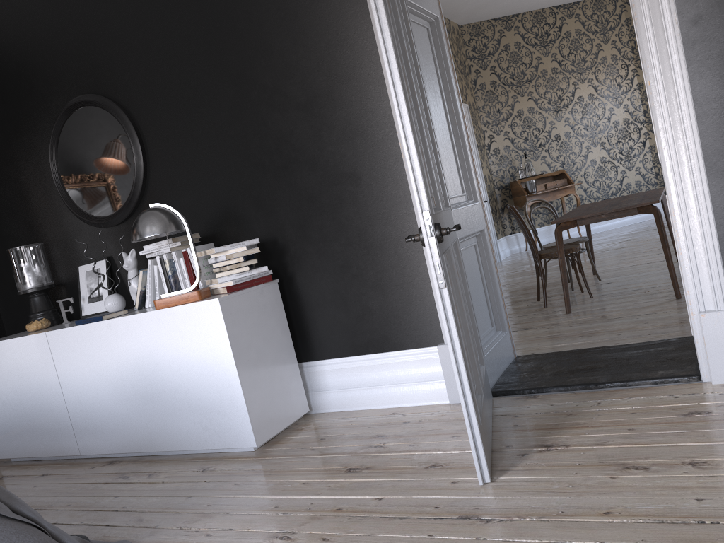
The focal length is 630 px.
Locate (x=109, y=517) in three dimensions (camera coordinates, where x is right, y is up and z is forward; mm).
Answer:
(-1214, -1123, 3020)

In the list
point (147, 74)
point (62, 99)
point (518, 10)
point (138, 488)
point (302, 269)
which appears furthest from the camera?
point (518, 10)

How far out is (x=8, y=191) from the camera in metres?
4.94

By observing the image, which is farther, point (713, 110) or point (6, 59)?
point (6, 59)

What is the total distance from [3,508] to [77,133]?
289 centimetres

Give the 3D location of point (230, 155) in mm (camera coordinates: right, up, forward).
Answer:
(-820, 805, 3917)

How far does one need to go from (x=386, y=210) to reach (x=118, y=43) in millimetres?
2204

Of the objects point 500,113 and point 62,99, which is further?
point 500,113

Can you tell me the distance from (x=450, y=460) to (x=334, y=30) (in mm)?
2345

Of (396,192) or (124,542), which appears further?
(396,192)

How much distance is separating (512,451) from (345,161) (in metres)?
1.82

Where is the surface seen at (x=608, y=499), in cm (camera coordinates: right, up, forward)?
(83, -73, 211)

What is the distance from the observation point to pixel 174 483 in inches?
129

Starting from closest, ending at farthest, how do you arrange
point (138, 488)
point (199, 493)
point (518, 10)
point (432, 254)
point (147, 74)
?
1. point (432, 254)
2. point (199, 493)
3. point (138, 488)
4. point (147, 74)
5. point (518, 10)

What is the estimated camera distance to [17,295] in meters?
5.13

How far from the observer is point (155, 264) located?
155 inches

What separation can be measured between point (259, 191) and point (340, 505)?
6.72 ft

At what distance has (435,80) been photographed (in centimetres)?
370

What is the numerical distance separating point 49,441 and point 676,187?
161 inches

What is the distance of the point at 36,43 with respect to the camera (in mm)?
4489

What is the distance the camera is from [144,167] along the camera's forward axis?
166 inches

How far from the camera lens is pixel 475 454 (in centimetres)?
241

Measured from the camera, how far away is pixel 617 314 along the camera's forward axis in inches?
184
